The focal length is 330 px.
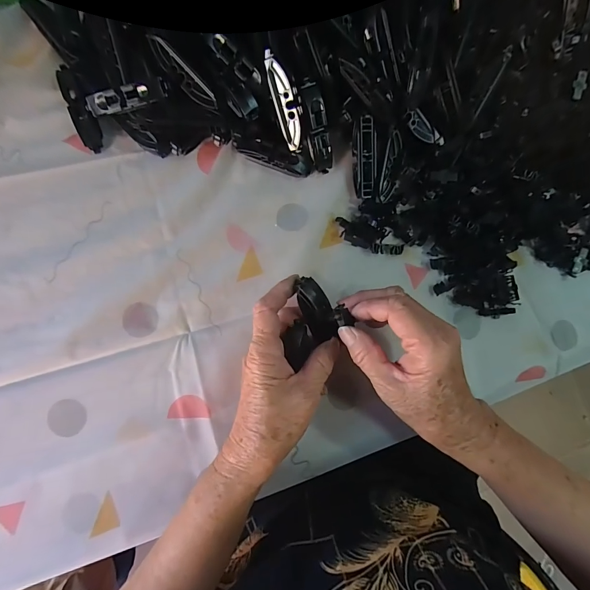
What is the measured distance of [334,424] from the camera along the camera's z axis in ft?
1.052

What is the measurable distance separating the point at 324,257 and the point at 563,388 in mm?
994

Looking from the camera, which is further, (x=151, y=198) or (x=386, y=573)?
(x=151, y=198)

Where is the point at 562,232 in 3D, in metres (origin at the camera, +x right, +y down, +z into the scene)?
(0.273, -0.064, 0.341)

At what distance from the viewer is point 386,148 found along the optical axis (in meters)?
0.330

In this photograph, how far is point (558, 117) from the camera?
320 mm

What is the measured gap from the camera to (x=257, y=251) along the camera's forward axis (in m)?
0.324

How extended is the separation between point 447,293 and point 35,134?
43.0 cm

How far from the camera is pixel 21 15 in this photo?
1.040ft

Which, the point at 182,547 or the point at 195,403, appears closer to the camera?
the point at 182,547

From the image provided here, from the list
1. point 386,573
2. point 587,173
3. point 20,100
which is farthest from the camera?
point 587,173

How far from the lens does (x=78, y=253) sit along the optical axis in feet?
1.010

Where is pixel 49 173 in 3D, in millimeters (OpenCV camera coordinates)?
(-230, -114, 312)

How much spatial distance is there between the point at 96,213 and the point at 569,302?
48.6cm

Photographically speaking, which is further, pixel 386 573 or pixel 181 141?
pixel 181 141

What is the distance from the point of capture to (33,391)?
0.290m

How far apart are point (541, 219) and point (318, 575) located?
1.254 feet

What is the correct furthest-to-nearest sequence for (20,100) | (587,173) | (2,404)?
(587,173), (20,100), (2,404)

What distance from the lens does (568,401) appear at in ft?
3.075

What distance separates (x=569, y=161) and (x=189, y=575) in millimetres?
491

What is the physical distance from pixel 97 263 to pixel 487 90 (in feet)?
1.342

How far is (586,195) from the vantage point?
0.357 meters

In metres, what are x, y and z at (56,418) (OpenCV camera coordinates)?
(-0.207, 0.108, 0.291)
